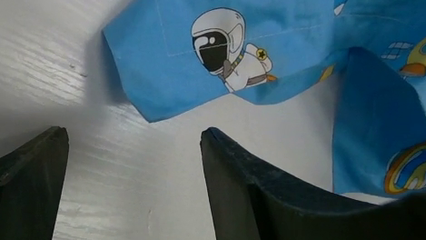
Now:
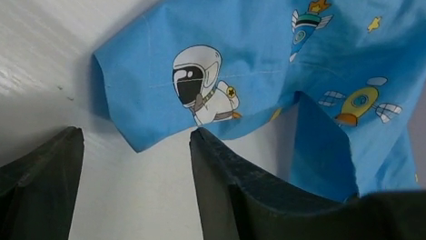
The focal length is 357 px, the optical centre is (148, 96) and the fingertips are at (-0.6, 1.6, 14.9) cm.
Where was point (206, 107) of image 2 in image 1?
[236, 73]
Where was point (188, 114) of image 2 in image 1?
[217, 81]
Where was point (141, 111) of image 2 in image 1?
[161, 82]
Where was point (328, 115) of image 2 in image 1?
[391, 69]
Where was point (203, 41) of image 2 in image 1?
[220, 3]
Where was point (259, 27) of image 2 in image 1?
out of view
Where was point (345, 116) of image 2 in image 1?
[412, 67]
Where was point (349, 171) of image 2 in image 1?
[422, 127]
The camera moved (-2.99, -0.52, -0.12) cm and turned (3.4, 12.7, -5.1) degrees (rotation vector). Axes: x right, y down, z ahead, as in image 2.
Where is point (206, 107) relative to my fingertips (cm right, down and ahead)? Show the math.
Match in image 1: (236, 73)
Lens distortion: small
Without the rotation = (236, 73) rotated by (-3.4, -12.7, 5.1) degrees = (156, 99)
Parallax in x = 156 - 206 = -50 px
Pixels from centre = 156 - 148 = 8 px
Depth = (focal length * move right - pixels from centre * move ahead) / parallax = (357 * (-2.99) - 8 * (-0.12)) / (-50) = (-1067.43 - (-0.96)) / (-50) = -1066.47 / (-50) = 21.3 cm
Right of the camera = (x - centre x) * depth / focal length = (206 - 148) * 21.3 / 357 = 3.5 cm
Down from the camera = (y - centre y) * depth / focal length = (107 - 96) * 21.3 / 357 = 0.7 cm
Offset = (right, down, depth) - fingertips = (3.5, 0.7, 21.3) - (-0.6, 1.6, 14.9) = (4.1, -0.9, 6.4) cm
Between the fingers? no
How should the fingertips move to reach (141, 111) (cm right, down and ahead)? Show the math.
Match in image 1: (161, 82)
Lens distortion: small
Without the rotation = (161, 82) rotated by (-3.4, -12.7, 5.1) degrees = (81, 101)
Parallax in x = 81 - 141 = -60 px
Pixels from centre = 81 - 148 = -67 px
Depth = (focal length * move right - pixels from centre * move ahead) / parallax = (357 * (-2.99) - (-67) * (-0.12)) / (-60) = (-1067.43 - 8.04) / (-60) = -1075.47 / (-60) = 17.9 cm
Right of the camera = (x - centre x) * depth / focal length = (141 - 148) * 17.9 / 357 = -0.4 cm
Down from the camera = (y - centre y) * depth / focal length = (111 - 96) * 17.9 / 357 = 0.8 cm
Offset = (right, down, depth) - fingertips = (-0.4, 0.8, 17.9) - (-0.6, 1.6, 14.9) = (0.2, -0.8, 3.0) cm
Between the fingers? no
